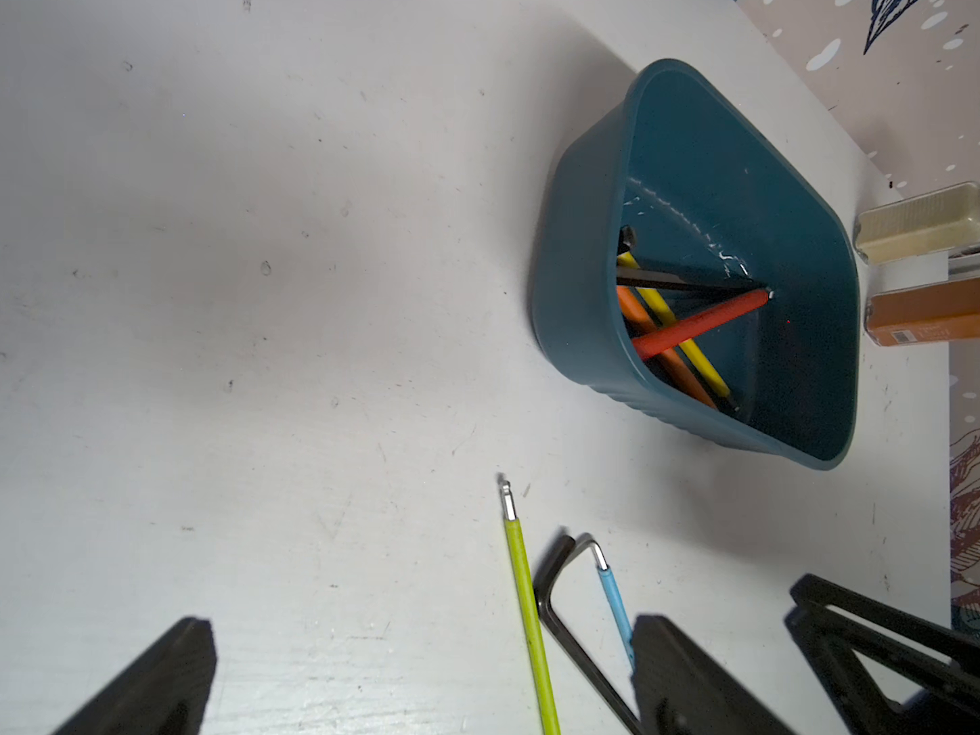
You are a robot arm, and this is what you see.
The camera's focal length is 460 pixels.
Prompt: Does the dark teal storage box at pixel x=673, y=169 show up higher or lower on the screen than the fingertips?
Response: Higher.

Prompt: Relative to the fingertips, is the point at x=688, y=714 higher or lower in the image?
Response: Lower.

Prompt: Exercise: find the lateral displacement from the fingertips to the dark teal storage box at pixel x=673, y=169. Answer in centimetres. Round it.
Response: 15 cm to the right.

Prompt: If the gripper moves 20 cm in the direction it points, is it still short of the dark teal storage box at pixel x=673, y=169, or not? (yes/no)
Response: Yes.

